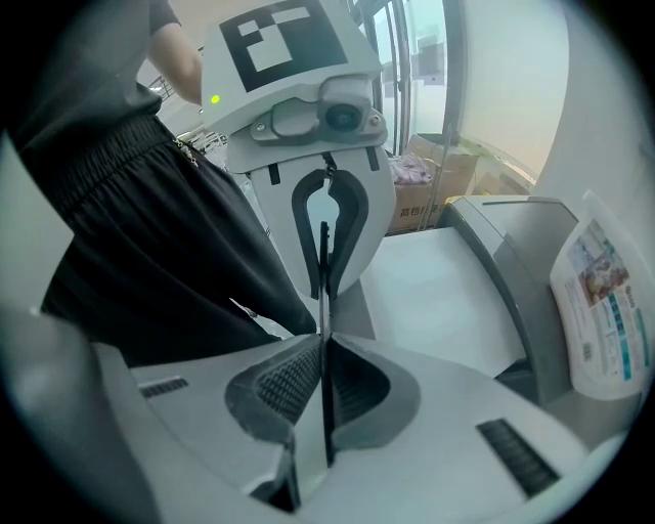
Tell me the distance from the viewpoint to the point at 302,150. [inches] -> 3.9
Which one is less deep in the scene, the point at 411,203 or the point at 296,162? -> point at 296,162
Straight-line distance, the point at 296,162 to the point at 411,203 in inches? -> 40.9
How far does the point at 309,287 lie from the point of view of this shot in inches? -> 4.9
What's the depth of the point at 281,246 in this frame in inches? -> 4.6
How far off is the point at 317,124 from whoever took this picture in inches? -> 3.4
